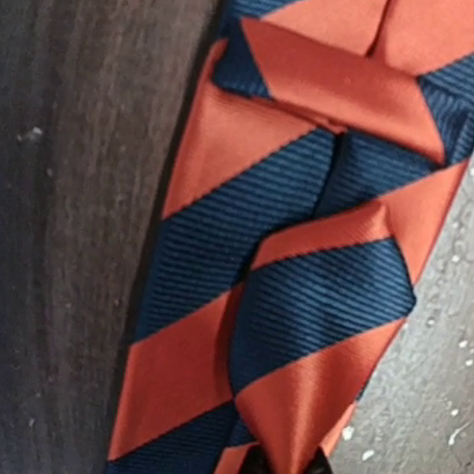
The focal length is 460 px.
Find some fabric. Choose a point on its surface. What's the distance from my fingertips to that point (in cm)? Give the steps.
Where the fingertips would meet: at (285, 466), depth: about 9.3 cm
Fabric: at (351, 72), depth: about 7.9 cm
Forward = object depth - fingertip depth = 7.9 - 9.3 = -1.4 cm
Right of the fingertips: about 1.2 cm
Down from the fingertips: about -8.2 cm
Total distance = sqrt(forward^2 + right^2 + down^2) = sqrt((-1.4)^2 + 1.2^2 + (-8.2)^2) = 8.4 cm
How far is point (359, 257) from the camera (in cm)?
8.2
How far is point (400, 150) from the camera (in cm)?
8.3
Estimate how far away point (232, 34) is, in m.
0.078
